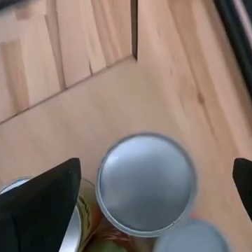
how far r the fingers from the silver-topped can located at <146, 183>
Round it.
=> around 0.05 m
